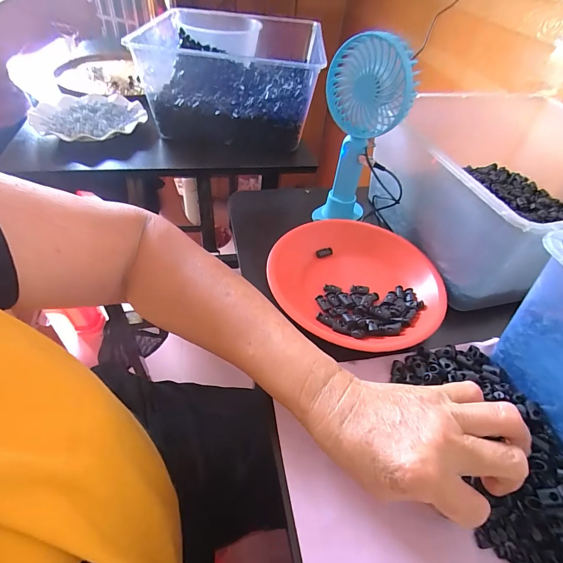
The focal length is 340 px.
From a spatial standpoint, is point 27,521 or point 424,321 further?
point 424,321

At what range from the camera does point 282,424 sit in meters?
0.278

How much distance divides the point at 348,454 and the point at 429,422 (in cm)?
5.7

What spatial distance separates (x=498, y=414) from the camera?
0.723 feet

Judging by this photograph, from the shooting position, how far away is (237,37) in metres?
0.800

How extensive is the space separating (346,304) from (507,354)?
0.155 m

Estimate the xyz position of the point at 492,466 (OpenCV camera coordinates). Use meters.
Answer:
(0.130, 0.115, 0.211)

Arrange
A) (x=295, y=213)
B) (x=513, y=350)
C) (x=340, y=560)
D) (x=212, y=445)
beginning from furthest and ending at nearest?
(x=295, y=213) → (x=212, y=445) → (x=513, y=350) → (x=340, y=560)

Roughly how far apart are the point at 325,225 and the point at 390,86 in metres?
0.166

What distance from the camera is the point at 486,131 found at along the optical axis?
0.530 meters

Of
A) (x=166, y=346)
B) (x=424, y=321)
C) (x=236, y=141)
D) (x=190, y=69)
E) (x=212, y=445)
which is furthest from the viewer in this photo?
(x=166, y=346)

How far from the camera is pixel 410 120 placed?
0.502 metres

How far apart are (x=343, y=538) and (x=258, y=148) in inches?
21.87

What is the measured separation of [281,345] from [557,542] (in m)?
0.235

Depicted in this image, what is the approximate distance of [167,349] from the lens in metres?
1.036

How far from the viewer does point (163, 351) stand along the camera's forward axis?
1.034m

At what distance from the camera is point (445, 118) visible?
508mm

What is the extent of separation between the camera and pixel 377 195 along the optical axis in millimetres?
503

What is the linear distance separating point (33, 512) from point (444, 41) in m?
1.038

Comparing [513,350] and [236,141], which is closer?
[513,350]

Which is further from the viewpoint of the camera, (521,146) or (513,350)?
(521,146)

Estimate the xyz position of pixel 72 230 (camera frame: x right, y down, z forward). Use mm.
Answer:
(-147, -36, 239)

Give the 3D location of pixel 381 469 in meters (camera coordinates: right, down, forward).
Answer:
(0.063, 0.118, 0.215)
